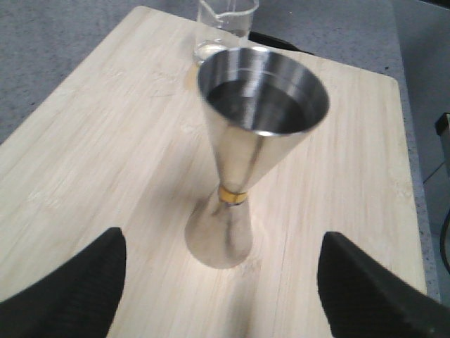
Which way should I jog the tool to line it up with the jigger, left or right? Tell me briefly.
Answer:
To line up with the jigger, the gripper must shift right.
